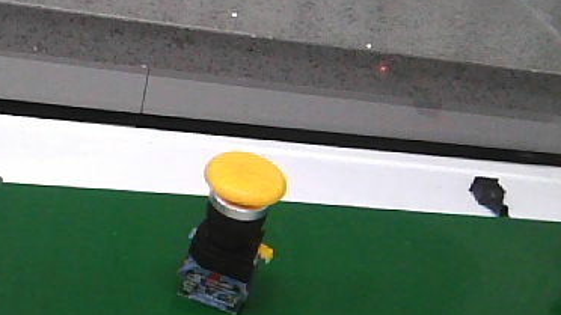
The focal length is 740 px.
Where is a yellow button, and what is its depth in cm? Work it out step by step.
Position in the image: (245, 180)
Edges: (207, 180), (285, 180)
Span in the image = 285 - 207 = 78 px
Actual span ≈ 3.6 cm
Distance = focal length × actual span / span in the image = 740 × 3.6 / 78 = 34.2 cm
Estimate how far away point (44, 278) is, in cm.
36.8
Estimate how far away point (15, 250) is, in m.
0.38
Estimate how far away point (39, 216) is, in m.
0.40
